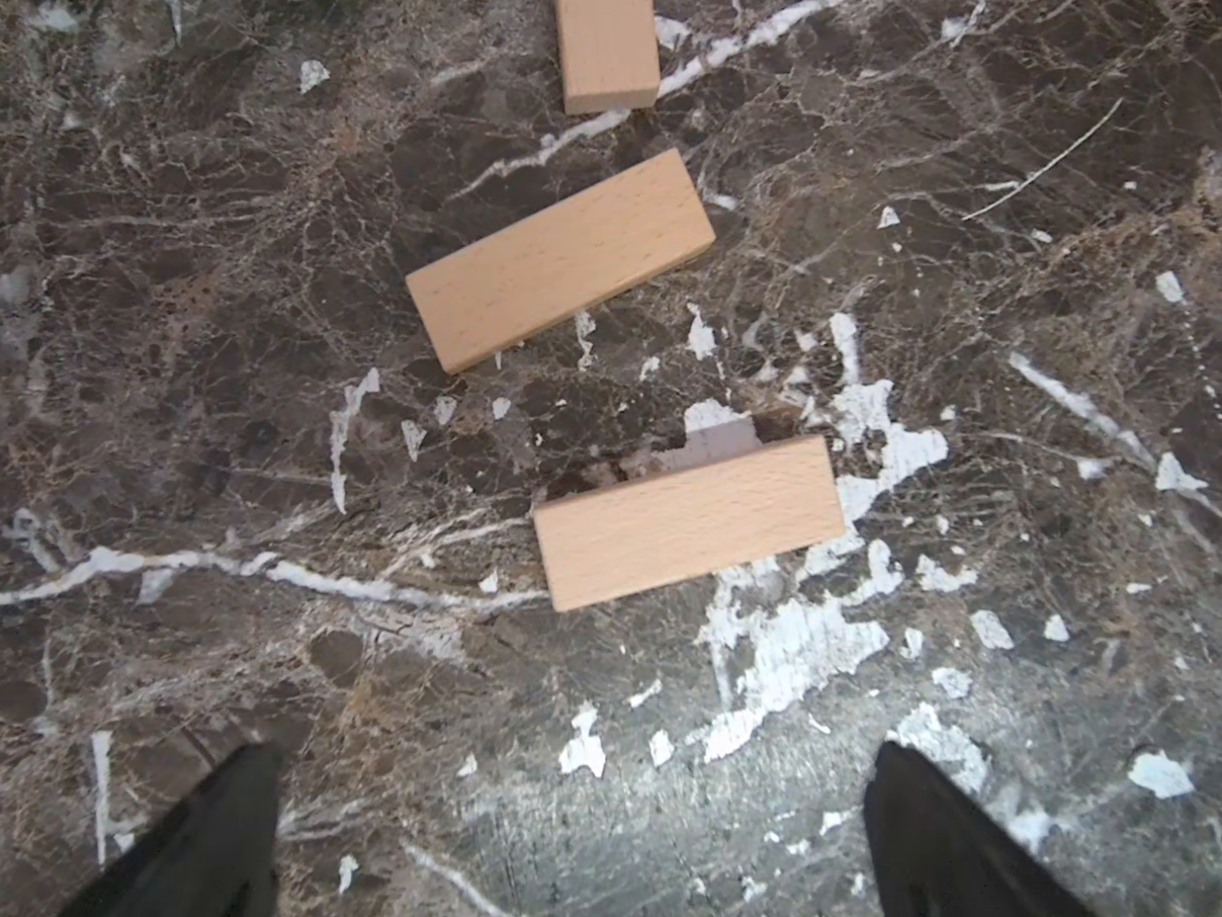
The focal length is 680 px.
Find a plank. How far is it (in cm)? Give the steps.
Position in the image: (626, 230)
Opposite edges: (426, 326), (697, 196)
Apparent span = sqrt((697 - 426)^2 + (326 - 196)^2) = 301 px
Physical span ≈ 8.9 cm
Depth = focal length * physical span / apparent span = 680 * 8.9 / 301 = 20.1 cm
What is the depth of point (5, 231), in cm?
21.1
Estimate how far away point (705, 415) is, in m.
0.216
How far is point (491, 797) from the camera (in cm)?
20.9
